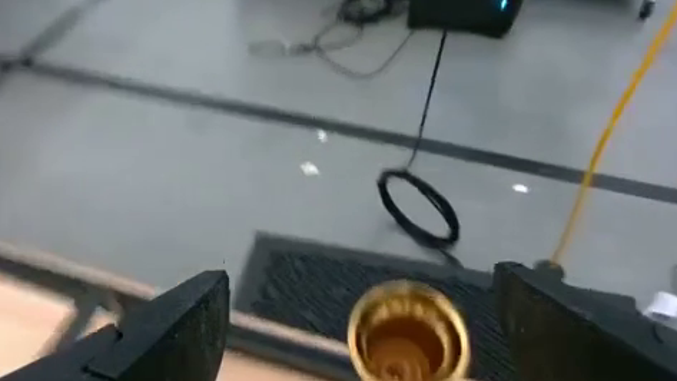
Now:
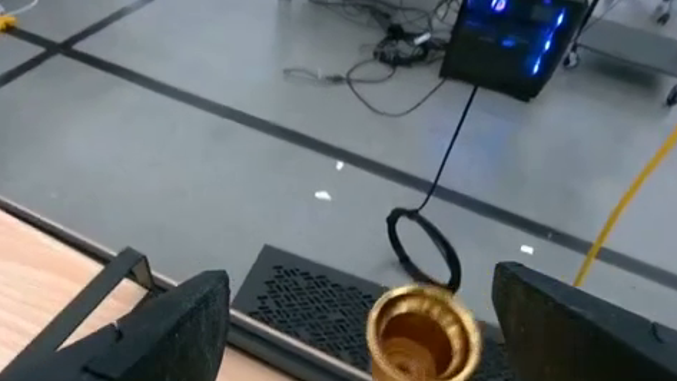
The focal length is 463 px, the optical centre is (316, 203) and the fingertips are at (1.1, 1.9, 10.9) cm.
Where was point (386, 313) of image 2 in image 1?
[367, 321]
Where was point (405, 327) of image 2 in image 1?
[391, 328]
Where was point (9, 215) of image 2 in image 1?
out of view
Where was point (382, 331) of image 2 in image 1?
[365, 341]
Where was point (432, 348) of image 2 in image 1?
[423, 345]
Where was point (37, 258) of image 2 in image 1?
[8, 307]
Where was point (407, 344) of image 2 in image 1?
[396, 342]
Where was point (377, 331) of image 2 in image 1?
[358, 343]
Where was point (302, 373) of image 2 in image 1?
[309, 365]
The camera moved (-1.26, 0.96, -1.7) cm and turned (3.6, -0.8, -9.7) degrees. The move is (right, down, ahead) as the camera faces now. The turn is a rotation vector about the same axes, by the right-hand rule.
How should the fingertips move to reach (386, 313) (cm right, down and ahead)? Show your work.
Match in image 1: (367, 321)
Lens distortion: small
Corrected for the turn = (367, 321) rotated by (-3.6, 0.8, 9.7) degrees = (351, 360)
Parallax in y = 360 - 313 = 47 px
Pixels from centre = 360 - 203 = 157 px
Depth = (focal length * move down - pixels from centre * move ahead) / parallax = (463 * 0.96 - 157 * (-1.7)) / 47 = (444.48 - (-266.9)) / 47 = 711.38 / 47 = 15.1 cm
Right of the camera = (x - centre x) * depth / focal length = (386 - 316) * 15.1 / 463 = 2.3 cm
Down from the camera = (y - centre y) * depth / focal length = (313 - 203) * 15.1 / 463 = 3.6 cm
Offset = (right, down, depth) - fingertips = (2.3, 3.6, 15.1) - (1.1, 1.9, 10.9) = (1.2, 1.7, 4.2) cm
Would the fingertips close on that exact spot? no
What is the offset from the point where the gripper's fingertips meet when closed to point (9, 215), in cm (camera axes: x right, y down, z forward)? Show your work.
Match in image 1: out of view, so can't triangulate
Estimated depth ≈ 26.4 cm
Right of the camera ≈ -17.8 cm
Down from the camera ≈ 0.7 cm
Offset = (right, down, depth) - fingertips = (-17.8, 0.7, 26.4) - (1.1, 1.9, 10.9) = (-18.9, -1.2, 15.5) cm
Would the fingertips close on that exact spot? no
